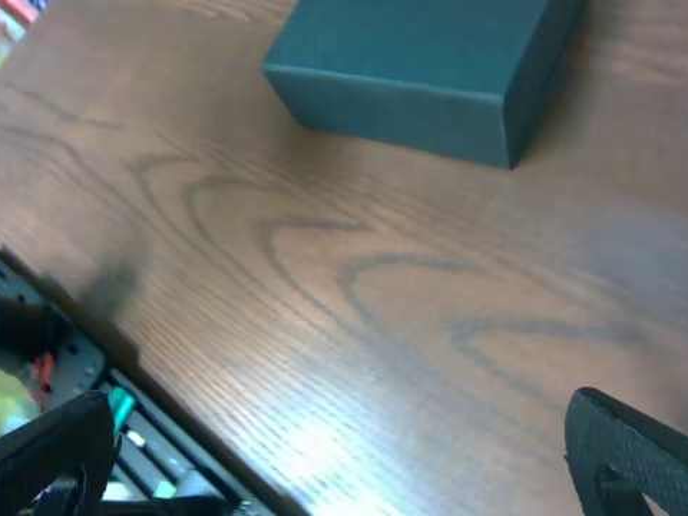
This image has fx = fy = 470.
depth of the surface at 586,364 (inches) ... 11
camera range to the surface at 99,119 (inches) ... 23
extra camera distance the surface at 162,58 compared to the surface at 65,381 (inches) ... 7
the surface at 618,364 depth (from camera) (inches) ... 11
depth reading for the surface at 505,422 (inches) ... 11
